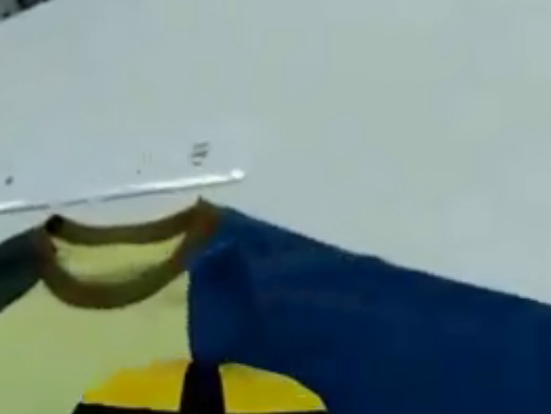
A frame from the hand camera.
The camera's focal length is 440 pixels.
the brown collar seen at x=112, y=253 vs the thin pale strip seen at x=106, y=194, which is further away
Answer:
The thin pale strip is more distant.
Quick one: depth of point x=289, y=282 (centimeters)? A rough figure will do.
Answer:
Depth: 24cm.
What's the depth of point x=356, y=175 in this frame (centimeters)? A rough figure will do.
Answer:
It's about 29cm away.
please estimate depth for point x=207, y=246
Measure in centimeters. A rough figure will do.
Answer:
Roughly 27cm from the viewpoint.
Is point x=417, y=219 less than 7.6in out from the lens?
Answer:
no
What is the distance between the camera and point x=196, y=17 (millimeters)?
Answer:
Close to 512mm.
